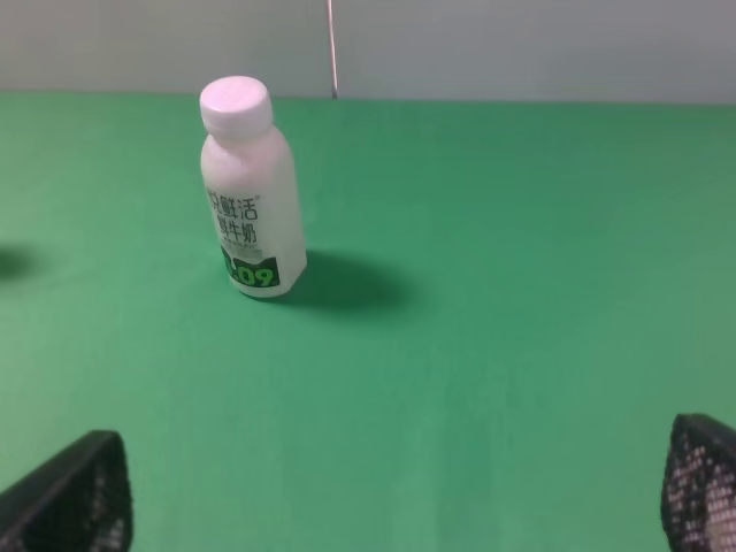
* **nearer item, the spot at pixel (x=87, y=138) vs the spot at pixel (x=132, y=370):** spot at pixel (x=132, y=370)
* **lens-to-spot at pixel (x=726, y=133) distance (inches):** 24.6
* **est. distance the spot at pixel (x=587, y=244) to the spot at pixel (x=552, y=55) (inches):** 8.1
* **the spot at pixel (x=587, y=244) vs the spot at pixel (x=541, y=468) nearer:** spot at pixel (x=541, y=468)
